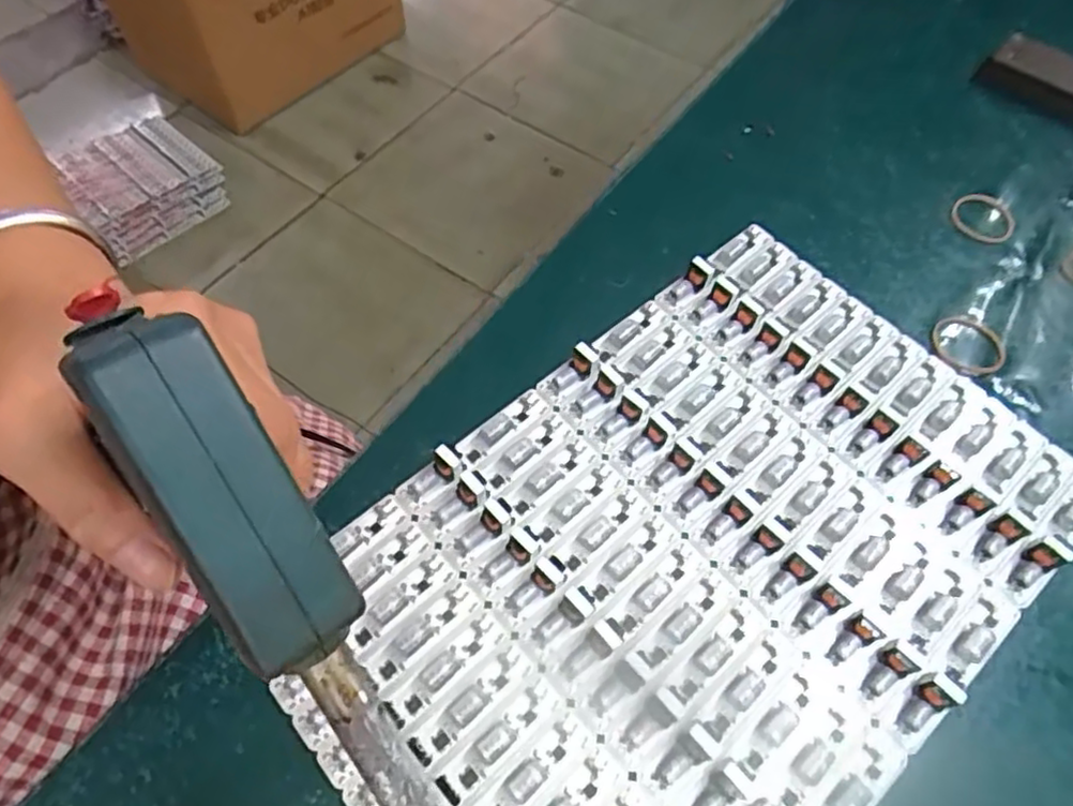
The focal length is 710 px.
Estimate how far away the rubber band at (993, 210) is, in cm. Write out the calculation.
Edge pixels: (949, 218), (1014, 219)
Physical span ~ 3.4 cm
Span in the image = sqrt((1014 - 949)**2 + (219 - 218)**2) = 65 px
Distance from the camera = focal length * physical span / span in the image = 710 * 3.4 / 65 = 37.1 cm
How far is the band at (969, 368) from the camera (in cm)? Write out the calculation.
Edge pixels: (930, 344), (1005, 345)
Physical span ~ 3.4 cm
Span in the image = sqrt((1005 - 930)**2 + (345 - 344)**2) = 75 px
Distance from the camera = focal length * physical span / span in the image = 710 * 3.4 / 75 = 32.2 cm
